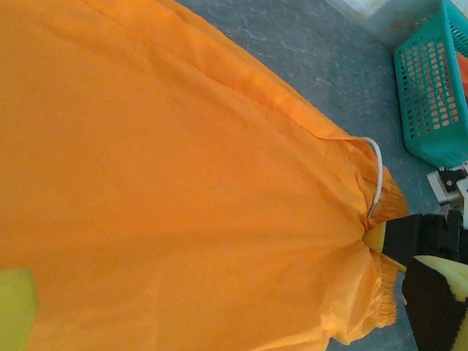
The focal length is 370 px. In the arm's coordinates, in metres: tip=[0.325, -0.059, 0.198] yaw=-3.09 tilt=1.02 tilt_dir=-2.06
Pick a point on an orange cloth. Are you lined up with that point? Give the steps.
Orange cloth: pixel (106, 147)
Where the gripper would land if lowered straight down: (39, 279)
Gap right in the image ~ 0.034 m
Gap up in the image ~ 0.088 m
Image right, in the arm's axes = (cos(yaw), sin(yaw)) = (cos(-3.09), sin(-3.09)) = (-0.999, -0.052)
Image up, in the arm's axes = (-sin(yaw), cos(yaw)) = (0.052, -0.999)
Move = gap right * image right + gap up * image up = 0.034 * (-0.999, -0.052) + 0.088 * (0.052, -0.999) = (-0.029, -0.090) m
Target = tip + move = (0.325, -0.059) + (-0.029, -0.090) = (0.296, -0.149) m
Distance to move = sqrt((-0.029)**2 + (-0.090)**2) = 0.095 m
Lined up (within 0.02 m)? 0.095 >= 0.02, so no
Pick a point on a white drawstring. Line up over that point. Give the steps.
White drawstring: pixel (381, 168)
Where the gripper would land if lowered straight down: (39, 279)
Gap right in the image ~ 0.351 m
Gap up in the image ~ 0.119 m
Image right, in the arm's axes = (cos(yaw), sin(yaw)) = (cos(-3.09), sin(-3.09)) = (-0.999, -0.052)
Image up, in the arm's axes = (-sin(yaw), cos(yaw)) = (0.052, -0.999)
Move = gap right * image right + gap up * image up = 0.351 * (-0.999, -0.052) + 0.119 * (0.052, -0.999) = (-0.344, -0.137) m
Target = tip + move = (0.325, -0.059) + (-0.344, -0.137) = (-0.019, -0.196) m
Distance to move = sqrt((-0.344)**2 + (-0.137)**2) = 0.370 m
Lined up already (within 0.02 m)? 0.370 >= 0.02, so no
